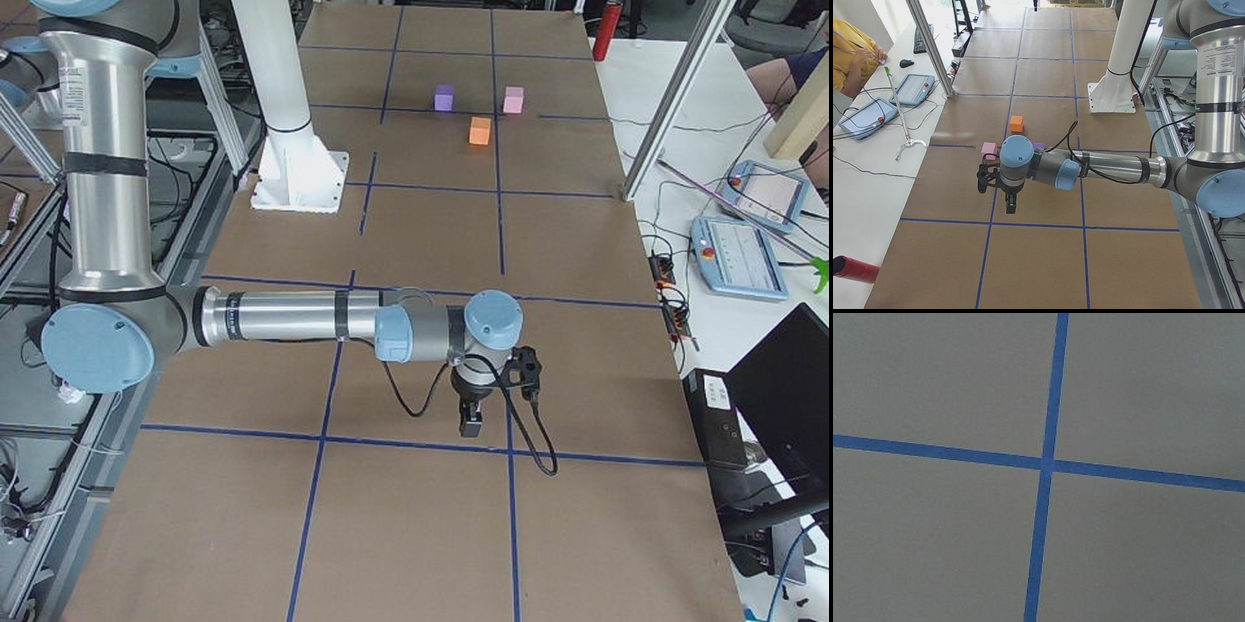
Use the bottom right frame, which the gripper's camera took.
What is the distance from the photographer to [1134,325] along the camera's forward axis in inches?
16.59

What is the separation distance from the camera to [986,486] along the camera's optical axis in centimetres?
40.1

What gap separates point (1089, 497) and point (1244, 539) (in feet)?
0.438

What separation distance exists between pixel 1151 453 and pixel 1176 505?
4.7cm

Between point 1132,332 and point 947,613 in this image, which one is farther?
point 1132,332

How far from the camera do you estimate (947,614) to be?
0.390 m

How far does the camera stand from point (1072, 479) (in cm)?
40.4

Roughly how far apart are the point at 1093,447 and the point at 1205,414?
0.101m

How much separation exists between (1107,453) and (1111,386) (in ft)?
0.192

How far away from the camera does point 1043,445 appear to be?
0.406 metres

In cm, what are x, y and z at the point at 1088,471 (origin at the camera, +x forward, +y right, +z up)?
(40.5, 4.1, -0.3)

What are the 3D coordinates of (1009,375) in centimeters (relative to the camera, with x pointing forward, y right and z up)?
(41.2, -2.5, 7.8)

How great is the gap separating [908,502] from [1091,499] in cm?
14.7

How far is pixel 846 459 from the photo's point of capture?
400 millimetres

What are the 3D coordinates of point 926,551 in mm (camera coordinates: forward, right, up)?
(394, -89, -66)

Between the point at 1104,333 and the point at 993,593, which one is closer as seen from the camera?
the point at 993,593

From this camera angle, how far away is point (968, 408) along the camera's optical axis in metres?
0.408

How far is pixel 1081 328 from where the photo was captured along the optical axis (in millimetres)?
419

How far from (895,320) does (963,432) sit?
11.3cm

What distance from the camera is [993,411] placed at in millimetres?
408
